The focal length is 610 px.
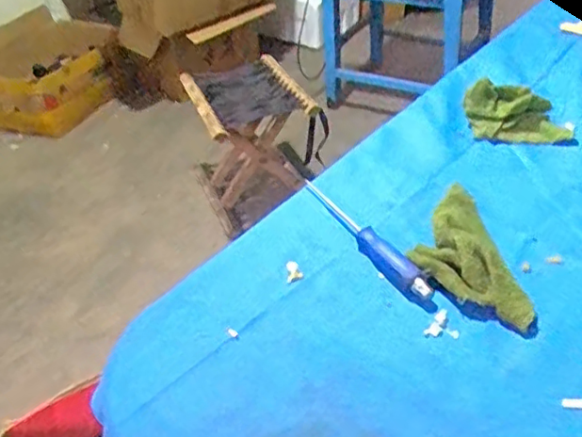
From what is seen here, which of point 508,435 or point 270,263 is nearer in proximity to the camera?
point 508,435

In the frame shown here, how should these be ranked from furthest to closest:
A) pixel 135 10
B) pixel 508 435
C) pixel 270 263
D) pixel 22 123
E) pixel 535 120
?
pixel 22 123
pixel 135 10
pixel 535 120
pixel 270 263
pixel 508 435

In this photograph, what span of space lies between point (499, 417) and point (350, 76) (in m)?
1.741

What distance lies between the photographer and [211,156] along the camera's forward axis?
5.796ft

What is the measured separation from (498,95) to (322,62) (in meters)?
1.485

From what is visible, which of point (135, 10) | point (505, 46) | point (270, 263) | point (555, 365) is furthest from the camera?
point (135, 10)

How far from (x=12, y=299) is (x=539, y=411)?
133.4cm

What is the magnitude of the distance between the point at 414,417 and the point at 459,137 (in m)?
0.357

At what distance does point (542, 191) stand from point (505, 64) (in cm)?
27.4

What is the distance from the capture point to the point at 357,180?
0.637 metres

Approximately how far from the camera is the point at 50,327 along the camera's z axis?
4.522 ft

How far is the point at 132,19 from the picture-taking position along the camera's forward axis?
191.5 cm

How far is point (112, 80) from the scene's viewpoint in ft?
6.769

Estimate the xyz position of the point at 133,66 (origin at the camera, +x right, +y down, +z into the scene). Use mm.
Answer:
(-529, -510, 2046)

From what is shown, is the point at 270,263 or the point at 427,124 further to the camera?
the point at 427,124

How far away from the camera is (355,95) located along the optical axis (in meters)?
2.082

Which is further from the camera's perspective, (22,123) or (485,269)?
(22,123)

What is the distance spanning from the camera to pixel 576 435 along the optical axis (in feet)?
1.308

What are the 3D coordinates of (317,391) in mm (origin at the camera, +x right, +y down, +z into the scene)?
(19, 124, 439)

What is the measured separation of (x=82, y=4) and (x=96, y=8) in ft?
0.351

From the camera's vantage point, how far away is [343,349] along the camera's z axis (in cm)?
46.6

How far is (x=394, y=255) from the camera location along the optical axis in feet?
1.706

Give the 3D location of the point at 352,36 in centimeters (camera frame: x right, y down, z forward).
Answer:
(22.2, -65.5, 219.2)
